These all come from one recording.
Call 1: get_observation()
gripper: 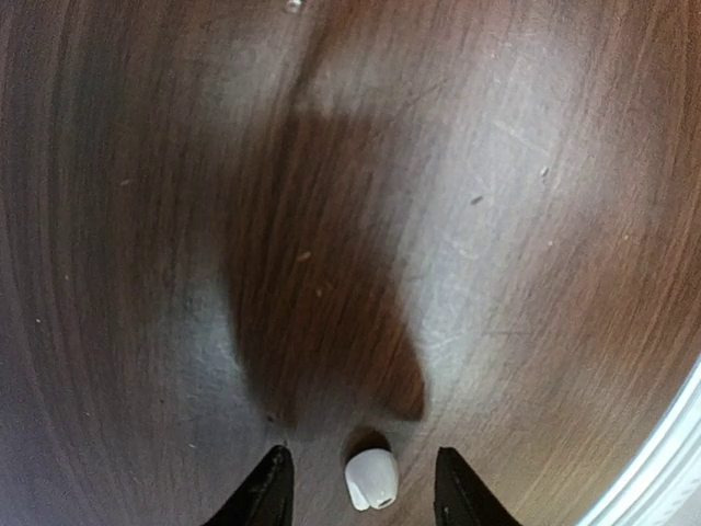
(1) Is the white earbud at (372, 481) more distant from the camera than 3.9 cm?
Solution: yep
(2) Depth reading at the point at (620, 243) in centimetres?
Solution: 8.8
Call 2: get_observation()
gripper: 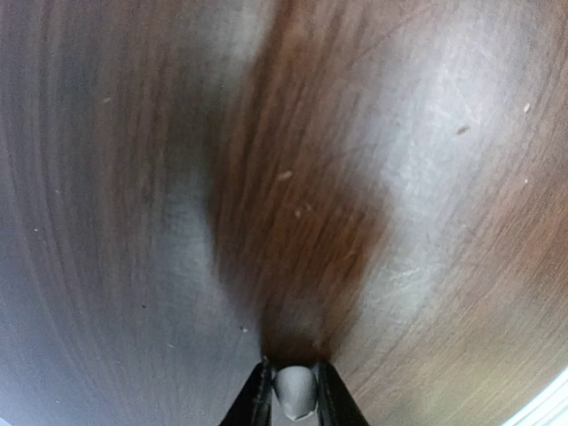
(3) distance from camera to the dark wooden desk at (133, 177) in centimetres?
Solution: 6.6
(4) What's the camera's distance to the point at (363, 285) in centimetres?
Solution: 7.6
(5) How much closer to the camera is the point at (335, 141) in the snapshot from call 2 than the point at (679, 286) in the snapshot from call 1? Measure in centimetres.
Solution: 3.6
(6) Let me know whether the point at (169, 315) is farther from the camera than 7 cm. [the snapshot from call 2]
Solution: yep
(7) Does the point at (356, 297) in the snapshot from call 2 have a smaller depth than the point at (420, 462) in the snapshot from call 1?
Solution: yep
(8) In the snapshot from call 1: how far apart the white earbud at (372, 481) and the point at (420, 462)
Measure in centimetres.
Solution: 2.0
